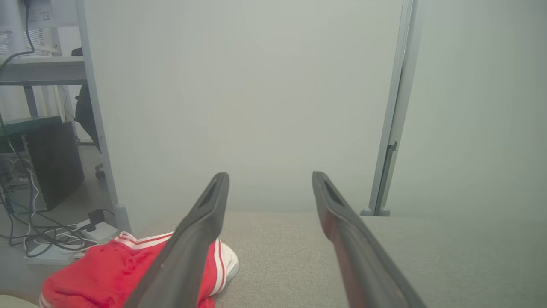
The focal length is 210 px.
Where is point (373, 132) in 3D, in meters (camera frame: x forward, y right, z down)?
(0.721, 0.347, -0.112)

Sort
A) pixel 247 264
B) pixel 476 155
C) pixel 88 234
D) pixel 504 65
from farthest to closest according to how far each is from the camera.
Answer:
pixel 88 234 > pixel 476 155 > pixel 504 65 > pixel 247 264

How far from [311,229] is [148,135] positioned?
62.7 centimetres

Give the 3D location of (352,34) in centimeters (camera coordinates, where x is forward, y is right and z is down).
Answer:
(62.7, 24.2, -39.9)

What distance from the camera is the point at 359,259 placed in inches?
2.46

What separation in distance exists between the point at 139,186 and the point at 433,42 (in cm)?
111.9

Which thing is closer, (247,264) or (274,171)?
(247,264)

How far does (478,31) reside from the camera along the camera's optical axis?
0.61 meters

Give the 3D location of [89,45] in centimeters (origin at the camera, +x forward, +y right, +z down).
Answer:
(62.7, -57.8, -37.6)

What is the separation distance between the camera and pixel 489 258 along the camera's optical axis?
0.36 meters

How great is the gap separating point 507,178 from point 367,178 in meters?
0.55

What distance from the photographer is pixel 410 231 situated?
0.45 m

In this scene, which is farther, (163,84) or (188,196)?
(188,196)

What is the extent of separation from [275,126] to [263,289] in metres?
0.52

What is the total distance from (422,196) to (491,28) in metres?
0.59

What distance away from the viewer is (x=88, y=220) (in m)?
1.08

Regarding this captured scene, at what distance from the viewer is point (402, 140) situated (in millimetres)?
734

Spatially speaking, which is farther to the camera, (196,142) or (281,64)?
(196,142)

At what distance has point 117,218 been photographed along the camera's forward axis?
0.82 meters

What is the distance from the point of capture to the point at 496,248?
389 mm

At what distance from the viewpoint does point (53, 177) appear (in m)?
1.24

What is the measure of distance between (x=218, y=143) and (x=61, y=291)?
541 mm

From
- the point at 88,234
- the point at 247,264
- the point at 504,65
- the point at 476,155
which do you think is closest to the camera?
the point at 247,264
